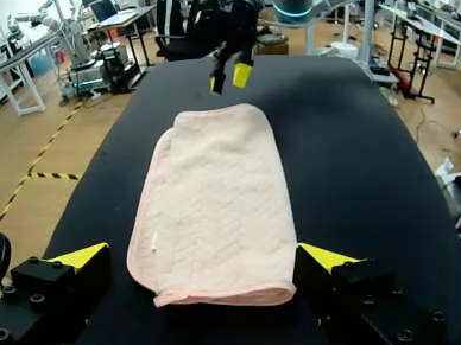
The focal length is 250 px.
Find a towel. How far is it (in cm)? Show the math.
Pixel: (219, 208)
Opposite edges: (138, 205), (291, 204)
Size in pixels = √((291 - 138)² + (205 - 204)²) = 153 px
Actual size ≈ 22.2 cm
Depth = focal length × actual size / size in pixels = 250 × 22.2 / 153 = 36.3 cm
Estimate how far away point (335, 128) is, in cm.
44.7
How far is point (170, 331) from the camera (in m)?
0.233
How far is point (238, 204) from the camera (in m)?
0.338
